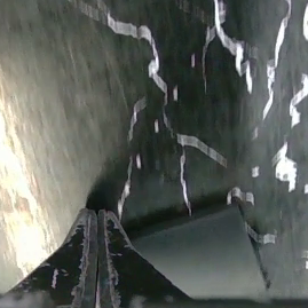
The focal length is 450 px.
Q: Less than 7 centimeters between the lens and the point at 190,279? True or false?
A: false
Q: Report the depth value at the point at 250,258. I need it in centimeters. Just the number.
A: 15.4
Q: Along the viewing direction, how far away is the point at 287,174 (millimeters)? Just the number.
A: 145
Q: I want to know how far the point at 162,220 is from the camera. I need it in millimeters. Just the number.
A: 151
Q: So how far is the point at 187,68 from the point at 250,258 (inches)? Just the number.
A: 2.7
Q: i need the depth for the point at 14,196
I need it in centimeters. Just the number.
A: 14.7
